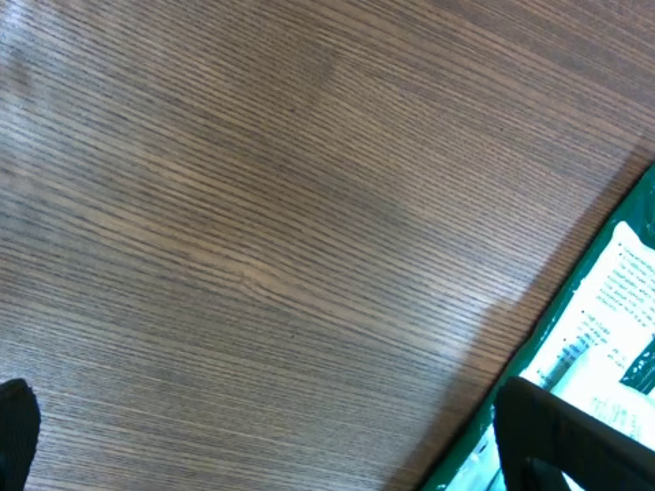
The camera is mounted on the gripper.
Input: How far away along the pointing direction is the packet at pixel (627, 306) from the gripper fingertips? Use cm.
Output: 9.8 cm
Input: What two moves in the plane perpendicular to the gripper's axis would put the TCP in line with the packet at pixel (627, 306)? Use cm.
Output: right: 16.4 cm / down: 4.0 cm
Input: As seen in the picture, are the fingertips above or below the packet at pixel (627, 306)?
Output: below
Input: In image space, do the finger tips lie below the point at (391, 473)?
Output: no
